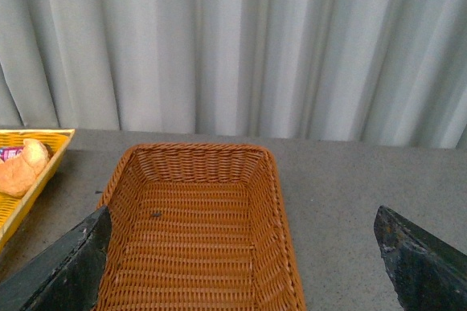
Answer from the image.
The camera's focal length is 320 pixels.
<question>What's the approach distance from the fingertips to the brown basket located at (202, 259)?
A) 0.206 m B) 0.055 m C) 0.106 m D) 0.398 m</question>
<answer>A</answer>
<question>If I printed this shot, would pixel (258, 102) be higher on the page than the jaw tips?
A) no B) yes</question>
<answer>B</answer>
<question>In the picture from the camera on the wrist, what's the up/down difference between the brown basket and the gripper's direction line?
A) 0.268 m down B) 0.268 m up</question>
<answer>A</answer>
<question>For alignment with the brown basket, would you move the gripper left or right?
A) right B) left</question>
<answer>B</answer>
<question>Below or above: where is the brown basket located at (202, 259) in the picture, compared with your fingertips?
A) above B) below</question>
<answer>B</answer>
